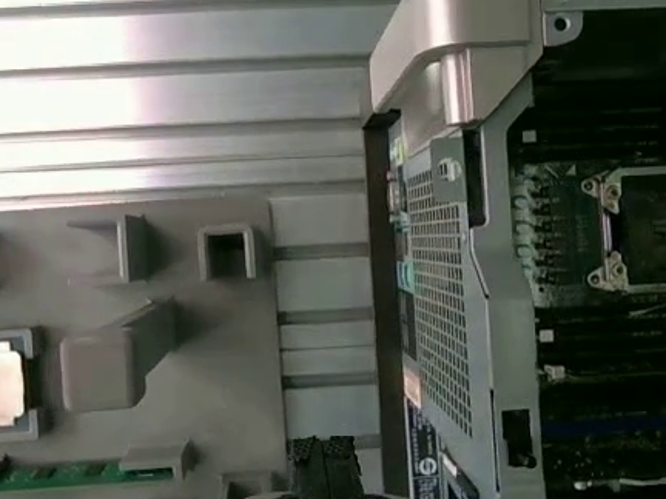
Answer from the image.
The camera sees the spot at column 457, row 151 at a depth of 23.1 cm.
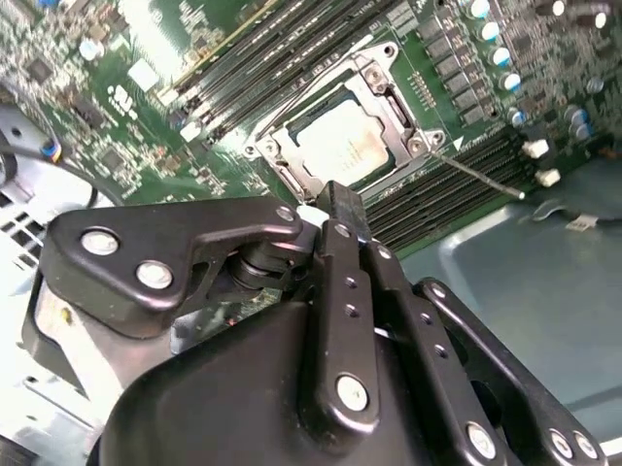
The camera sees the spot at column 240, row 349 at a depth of 6.9 cm.
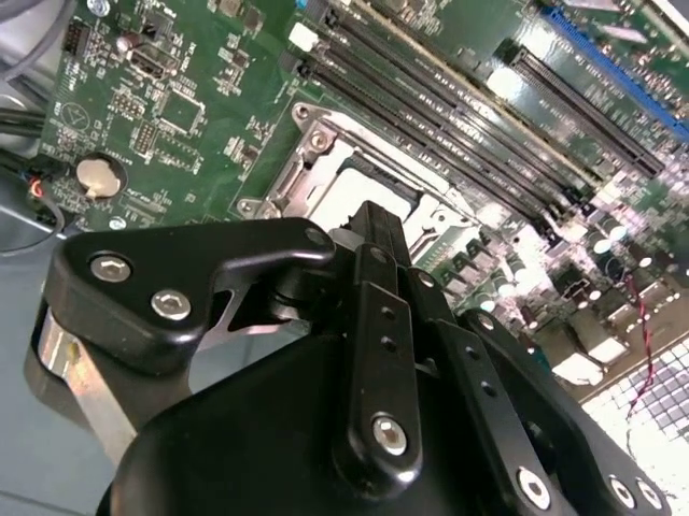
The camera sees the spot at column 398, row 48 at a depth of 16.9 cm.
